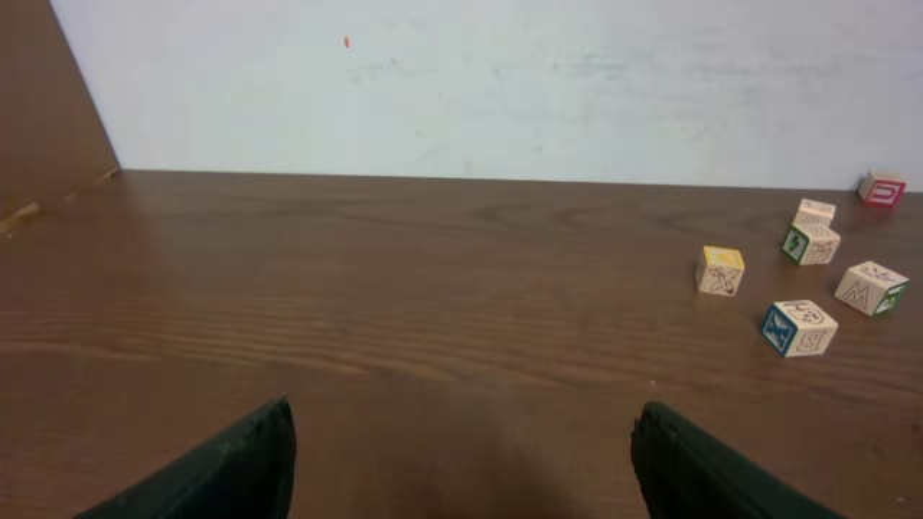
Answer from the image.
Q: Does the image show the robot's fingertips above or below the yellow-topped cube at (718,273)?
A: Below.
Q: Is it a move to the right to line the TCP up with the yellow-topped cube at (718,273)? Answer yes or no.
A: Yes.
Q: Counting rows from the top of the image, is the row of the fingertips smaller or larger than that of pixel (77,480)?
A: Smaller.
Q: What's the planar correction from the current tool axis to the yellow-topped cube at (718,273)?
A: 212 millimetres right, then 109 millimetres down.
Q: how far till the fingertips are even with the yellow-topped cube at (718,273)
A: Roughly 274 millimetres.
